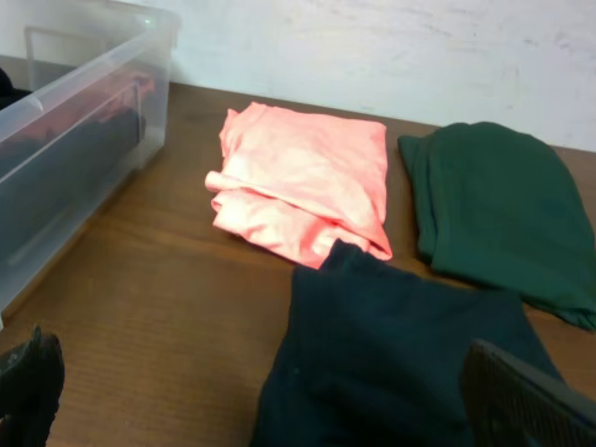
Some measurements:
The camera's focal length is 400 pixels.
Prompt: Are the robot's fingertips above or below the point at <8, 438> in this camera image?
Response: above

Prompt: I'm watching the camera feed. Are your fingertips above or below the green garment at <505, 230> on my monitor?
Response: below

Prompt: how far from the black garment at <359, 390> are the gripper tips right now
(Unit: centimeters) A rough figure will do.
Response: about 15 centimeters

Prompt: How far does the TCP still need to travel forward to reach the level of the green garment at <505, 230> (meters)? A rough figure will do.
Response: about 0.24 meters

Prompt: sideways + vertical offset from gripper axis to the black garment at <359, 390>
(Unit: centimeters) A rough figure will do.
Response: right by 5 centimeters, down by 11 centimeters

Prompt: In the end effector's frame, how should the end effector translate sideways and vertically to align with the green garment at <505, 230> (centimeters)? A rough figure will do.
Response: right by 21 centimeters, down by 8 centimeters

